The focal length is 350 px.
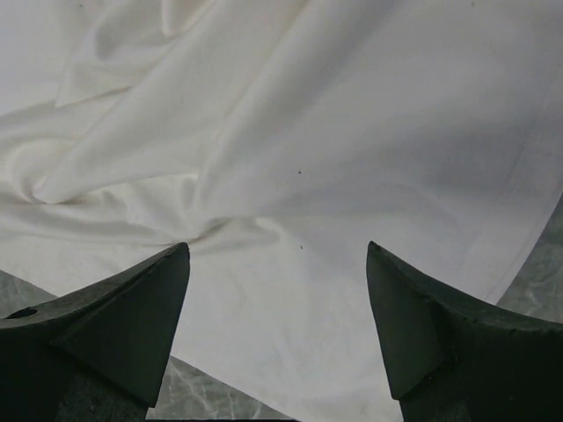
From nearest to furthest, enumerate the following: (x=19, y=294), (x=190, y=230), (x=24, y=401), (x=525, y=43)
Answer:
(x=24, y=401) < (x=525, y=43) < (x=190, y=230) < (x=19, y=294)

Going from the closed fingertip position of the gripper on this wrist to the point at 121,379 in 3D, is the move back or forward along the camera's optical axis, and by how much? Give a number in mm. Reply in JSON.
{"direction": "back", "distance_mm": 59}

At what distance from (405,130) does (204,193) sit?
0.125 metres

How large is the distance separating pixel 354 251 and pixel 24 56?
0.241m

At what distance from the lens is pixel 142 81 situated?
20.2cm

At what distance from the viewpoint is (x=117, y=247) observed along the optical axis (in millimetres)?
259

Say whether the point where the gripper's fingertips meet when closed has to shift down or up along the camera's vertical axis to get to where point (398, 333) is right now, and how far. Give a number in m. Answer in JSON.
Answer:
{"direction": "down", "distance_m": 0.019}

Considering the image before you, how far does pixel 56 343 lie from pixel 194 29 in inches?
6.66

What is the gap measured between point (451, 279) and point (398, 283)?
11.3cm

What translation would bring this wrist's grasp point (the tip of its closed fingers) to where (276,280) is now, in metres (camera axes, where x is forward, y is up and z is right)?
(0.081, -0.028, -0.002)

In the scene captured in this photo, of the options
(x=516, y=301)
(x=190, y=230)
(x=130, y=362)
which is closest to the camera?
(x=130, y=362)

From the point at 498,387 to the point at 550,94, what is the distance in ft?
0.487

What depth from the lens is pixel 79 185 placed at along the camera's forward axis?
0.246 meters

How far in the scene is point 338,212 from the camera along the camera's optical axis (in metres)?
0.200

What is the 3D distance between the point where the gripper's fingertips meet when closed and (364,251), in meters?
0.076

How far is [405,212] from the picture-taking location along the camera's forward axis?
0.190 metres

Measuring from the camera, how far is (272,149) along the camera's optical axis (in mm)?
197

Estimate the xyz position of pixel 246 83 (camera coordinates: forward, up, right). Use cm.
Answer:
(18.7, 6.8, -2.2)

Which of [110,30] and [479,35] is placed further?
[110,30]

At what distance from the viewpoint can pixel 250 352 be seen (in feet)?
0.863

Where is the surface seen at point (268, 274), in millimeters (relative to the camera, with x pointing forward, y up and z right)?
(231, -43, -13)

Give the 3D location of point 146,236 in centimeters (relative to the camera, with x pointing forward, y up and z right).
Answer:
(24.7, -2.0, -10.2)

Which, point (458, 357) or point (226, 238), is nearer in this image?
point (458, 357)

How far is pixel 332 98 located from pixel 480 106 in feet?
0.229

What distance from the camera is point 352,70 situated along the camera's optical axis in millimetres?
170

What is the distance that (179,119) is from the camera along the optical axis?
205 mm
